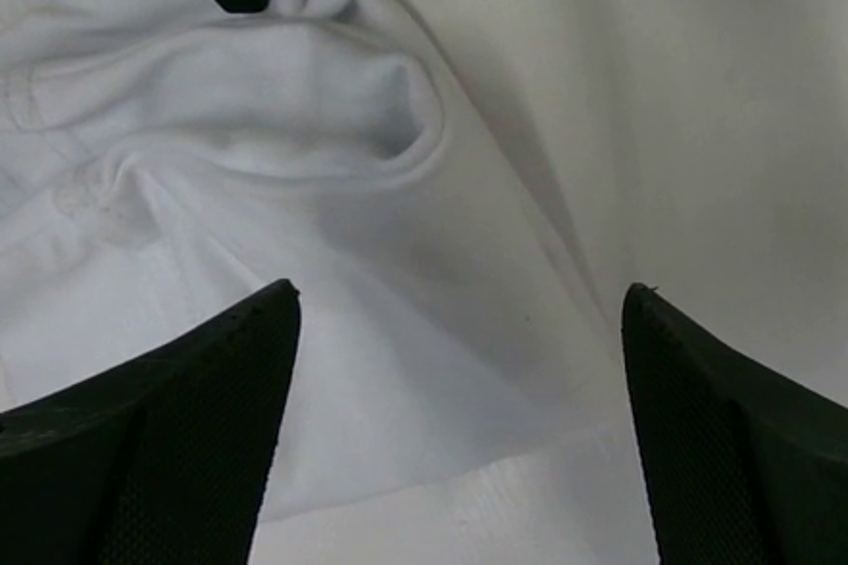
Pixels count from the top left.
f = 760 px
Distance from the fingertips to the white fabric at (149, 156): 9.8 centimetres.
